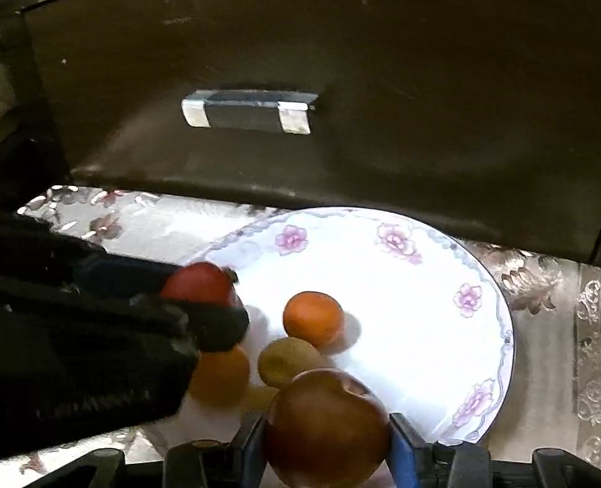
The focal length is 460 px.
**How far is the surface at x=12, y=12 from where the picture was taken (centimetres)? Tell me briefly.**
Roughly 31.1 cm from the viewpoint.

**What's the depth to the surface at x=54, y=317 (centimetres)? Tell me briefly.**
8.7 cm, roughly.

**What distance is the surface at x=291, y=42 from the camera at (centimetres)? Tell me briefly.**
25.3 cm or so.

